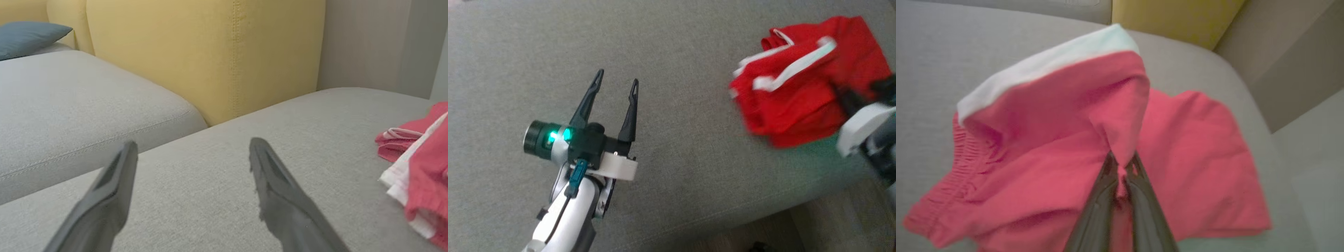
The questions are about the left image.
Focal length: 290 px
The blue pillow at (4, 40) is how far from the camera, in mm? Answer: 1258 millimeters
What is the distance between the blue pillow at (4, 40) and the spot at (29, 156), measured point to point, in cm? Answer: 118.3 centimeters
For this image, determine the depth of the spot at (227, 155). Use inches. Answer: 14.4 inches
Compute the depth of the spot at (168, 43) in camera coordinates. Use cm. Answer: 75.7 centimeters
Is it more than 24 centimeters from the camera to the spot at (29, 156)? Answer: yes
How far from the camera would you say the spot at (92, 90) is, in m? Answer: 0.685 meters
